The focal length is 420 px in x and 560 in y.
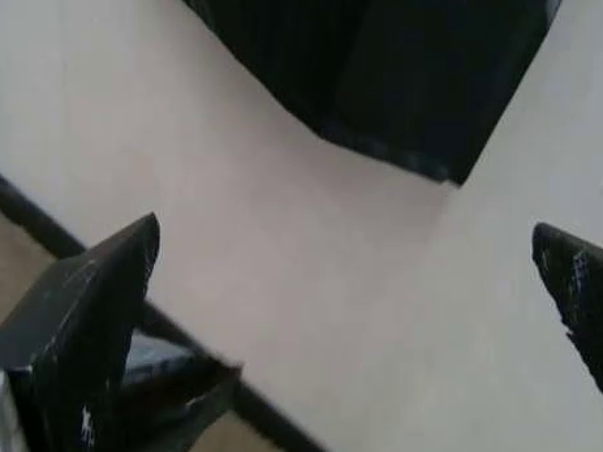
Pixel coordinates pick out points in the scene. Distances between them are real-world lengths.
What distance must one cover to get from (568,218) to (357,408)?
0.878ft

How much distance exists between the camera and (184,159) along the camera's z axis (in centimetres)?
41.0

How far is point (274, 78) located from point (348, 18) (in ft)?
0.17

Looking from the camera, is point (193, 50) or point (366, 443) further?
point (366, 443)

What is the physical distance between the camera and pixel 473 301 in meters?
0.34

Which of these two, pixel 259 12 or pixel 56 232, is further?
pixel 56 232

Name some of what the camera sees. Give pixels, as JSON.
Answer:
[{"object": "bag", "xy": [163, 408]}]

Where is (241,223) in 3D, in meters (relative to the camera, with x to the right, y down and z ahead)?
(-0.059, -0.002, 0.416)

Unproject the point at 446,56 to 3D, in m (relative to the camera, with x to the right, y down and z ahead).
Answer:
(0.074, -0.065, 0.216)

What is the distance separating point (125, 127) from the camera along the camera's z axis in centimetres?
42.2

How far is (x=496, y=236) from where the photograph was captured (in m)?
0.31

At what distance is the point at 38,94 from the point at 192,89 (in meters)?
0.21

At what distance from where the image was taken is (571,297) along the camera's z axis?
0.343ft

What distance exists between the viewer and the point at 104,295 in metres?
0.09

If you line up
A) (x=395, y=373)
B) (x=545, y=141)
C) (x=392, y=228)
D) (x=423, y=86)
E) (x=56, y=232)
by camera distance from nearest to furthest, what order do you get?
(x=423, y=86) → (x=545, y=141) → (x=392, y=228) → (x=395, y=373) → (x=56, y=232)

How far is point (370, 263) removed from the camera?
372 mm

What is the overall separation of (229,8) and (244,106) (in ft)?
0.37

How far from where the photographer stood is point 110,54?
389mm
